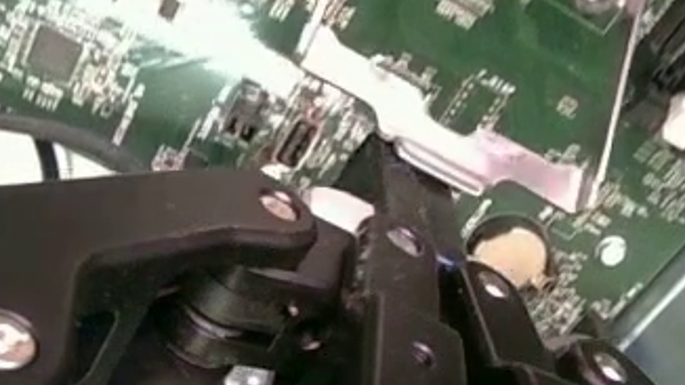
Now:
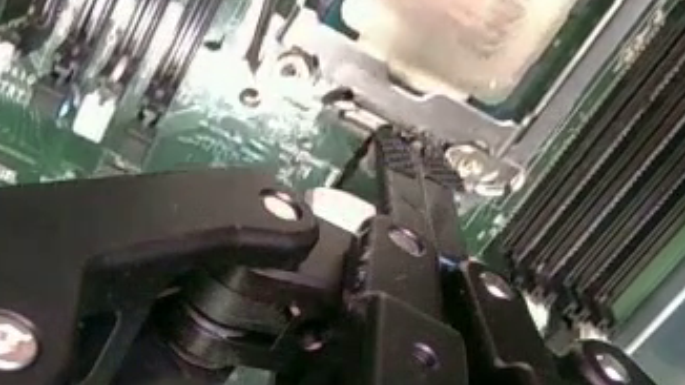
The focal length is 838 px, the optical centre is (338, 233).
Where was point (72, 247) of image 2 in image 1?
on the gripper
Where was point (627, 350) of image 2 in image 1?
out of view
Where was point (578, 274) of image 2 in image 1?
out of view
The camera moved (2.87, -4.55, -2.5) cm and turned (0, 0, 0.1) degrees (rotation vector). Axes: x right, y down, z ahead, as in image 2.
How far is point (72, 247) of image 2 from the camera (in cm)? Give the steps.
Same point in image 1: it moves with the camera, so can't triangulate
Estimated depth ≈ 8.4 cm
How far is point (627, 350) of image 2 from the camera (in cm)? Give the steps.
Same point in image 1: out of view, so can't triangulate
Estimated depth ≈ 22.5 cm
